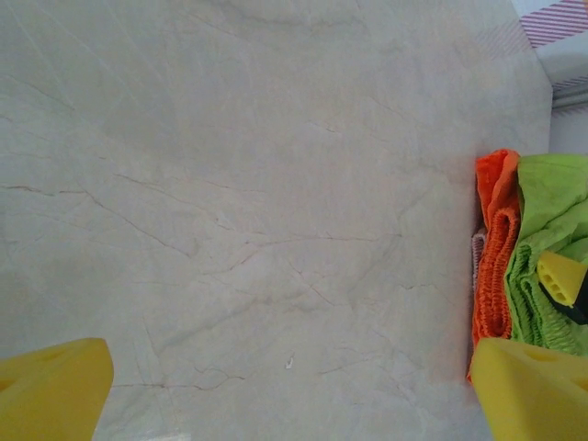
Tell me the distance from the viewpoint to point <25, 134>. Roughly 144mm.
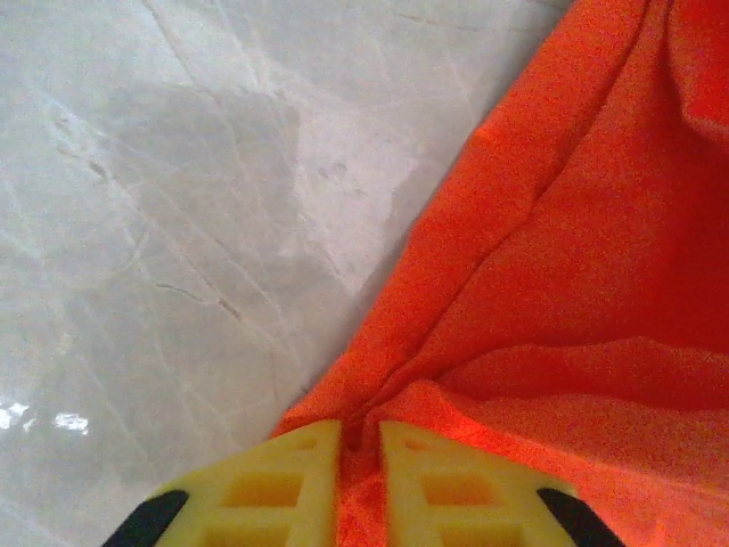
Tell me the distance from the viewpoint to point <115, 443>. Roughly 83mm.
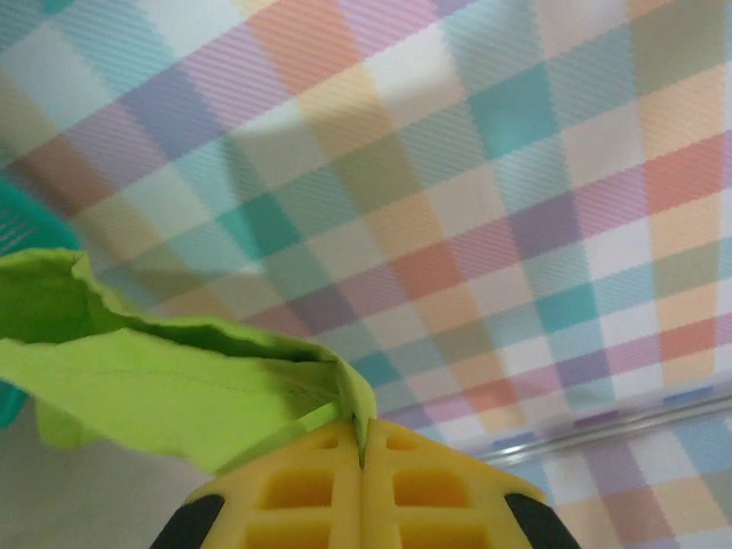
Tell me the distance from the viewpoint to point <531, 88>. Roughly 500mm.
